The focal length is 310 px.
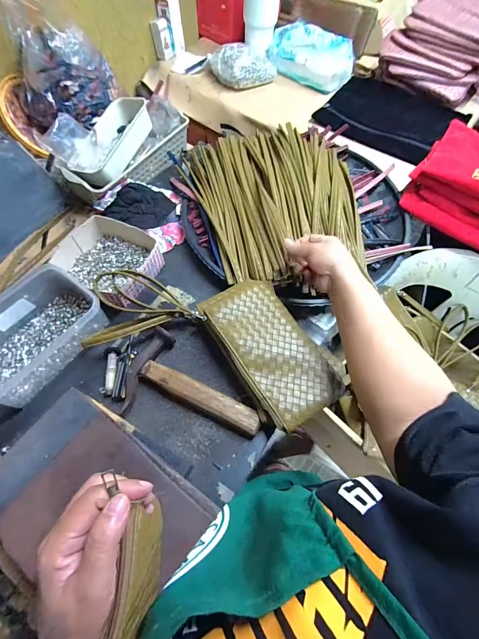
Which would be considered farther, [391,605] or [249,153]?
[249,153]

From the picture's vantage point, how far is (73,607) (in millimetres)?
182

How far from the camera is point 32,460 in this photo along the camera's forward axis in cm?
33.8

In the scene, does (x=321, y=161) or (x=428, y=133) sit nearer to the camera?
(x=321, y=161)

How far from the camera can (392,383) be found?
0.318 meters

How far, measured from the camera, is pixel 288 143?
604 millimetres

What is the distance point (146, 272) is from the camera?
0.514 meters

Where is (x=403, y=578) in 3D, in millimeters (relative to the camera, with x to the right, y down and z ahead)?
(84, 133, 158)

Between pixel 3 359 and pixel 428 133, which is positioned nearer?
pixel 3 359

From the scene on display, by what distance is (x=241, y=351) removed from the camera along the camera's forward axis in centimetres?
41.6

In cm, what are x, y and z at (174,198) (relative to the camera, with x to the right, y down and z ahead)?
(-13.7, -25.6, 65.0)

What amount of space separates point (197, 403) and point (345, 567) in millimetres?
269

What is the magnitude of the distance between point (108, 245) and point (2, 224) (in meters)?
0.213

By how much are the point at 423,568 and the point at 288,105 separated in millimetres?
919

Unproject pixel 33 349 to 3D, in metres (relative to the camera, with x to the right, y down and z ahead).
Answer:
(-0.324, 0.047, 0.485)

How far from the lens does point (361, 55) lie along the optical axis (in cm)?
88.0

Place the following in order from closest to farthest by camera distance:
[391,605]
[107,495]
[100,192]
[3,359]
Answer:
[391,605], [107,495], [3,359], [100,192]

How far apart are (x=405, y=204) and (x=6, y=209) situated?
2.531ft

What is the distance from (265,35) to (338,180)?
0.551 m

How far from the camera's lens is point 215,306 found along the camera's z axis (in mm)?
447

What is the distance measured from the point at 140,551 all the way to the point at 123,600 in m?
0.026

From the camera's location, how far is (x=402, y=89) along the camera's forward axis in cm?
78.3

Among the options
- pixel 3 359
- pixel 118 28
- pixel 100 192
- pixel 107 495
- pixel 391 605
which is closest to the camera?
pixel 391 605
